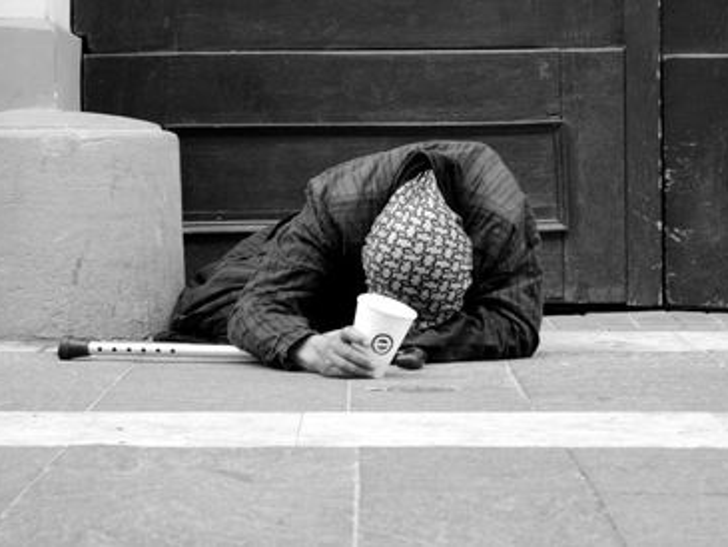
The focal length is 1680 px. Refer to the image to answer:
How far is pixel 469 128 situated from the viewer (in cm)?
630

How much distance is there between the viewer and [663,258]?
6.38 metres

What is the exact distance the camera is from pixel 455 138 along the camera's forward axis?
249 inches

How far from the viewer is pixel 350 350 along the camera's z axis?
4.61 meters

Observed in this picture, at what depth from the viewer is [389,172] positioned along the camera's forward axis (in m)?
4.93

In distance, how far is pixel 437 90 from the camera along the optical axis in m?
6.29

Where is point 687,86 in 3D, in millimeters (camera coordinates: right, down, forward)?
(1211, -699, 6256)

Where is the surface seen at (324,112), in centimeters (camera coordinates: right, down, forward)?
(-15, -60, 633)

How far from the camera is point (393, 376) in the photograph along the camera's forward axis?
4.80 metres

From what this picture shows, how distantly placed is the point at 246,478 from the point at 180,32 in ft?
10.7

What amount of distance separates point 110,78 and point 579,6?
1781 mm

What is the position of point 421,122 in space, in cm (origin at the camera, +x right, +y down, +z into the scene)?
(22, -57, 631)

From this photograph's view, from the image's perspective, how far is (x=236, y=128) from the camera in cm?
635

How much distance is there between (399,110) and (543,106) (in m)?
0.54

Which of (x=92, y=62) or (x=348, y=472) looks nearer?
(x=348, y=472)

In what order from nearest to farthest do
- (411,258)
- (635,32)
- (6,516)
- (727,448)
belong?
(6,516) → (727,448) → (411,258) → (635,32)

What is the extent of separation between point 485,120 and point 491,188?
4.33ft

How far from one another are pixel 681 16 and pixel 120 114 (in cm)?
214

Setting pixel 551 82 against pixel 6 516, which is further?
pixel 551 82

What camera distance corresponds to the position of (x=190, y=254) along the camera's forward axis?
6408 millimetres

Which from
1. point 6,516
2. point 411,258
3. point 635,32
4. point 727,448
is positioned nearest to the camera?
point 6,516

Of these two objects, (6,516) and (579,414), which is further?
(579,414)

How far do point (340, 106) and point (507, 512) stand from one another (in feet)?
11.2
